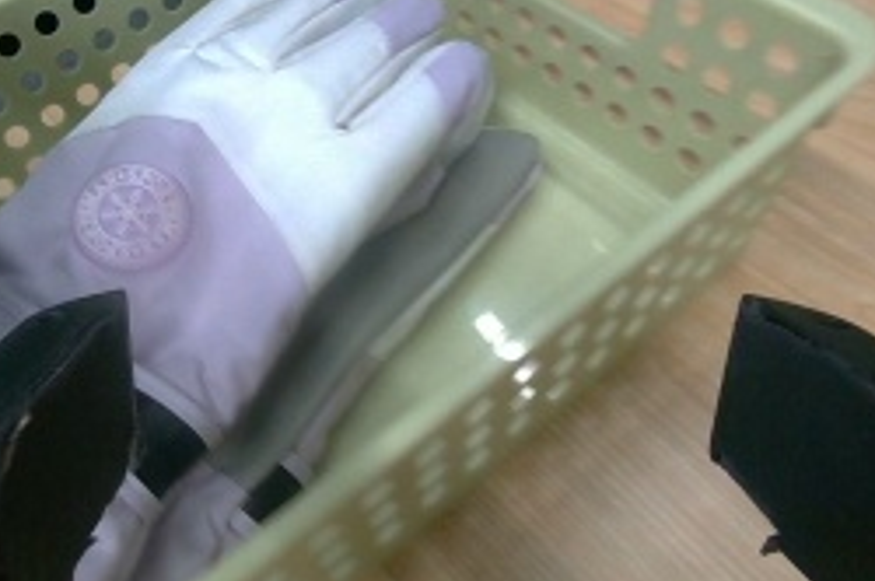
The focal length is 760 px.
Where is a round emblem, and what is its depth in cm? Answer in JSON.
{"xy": [131, 211], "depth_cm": 19.4}
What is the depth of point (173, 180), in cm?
20.0
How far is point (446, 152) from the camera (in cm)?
23.4
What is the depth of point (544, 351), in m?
0.153
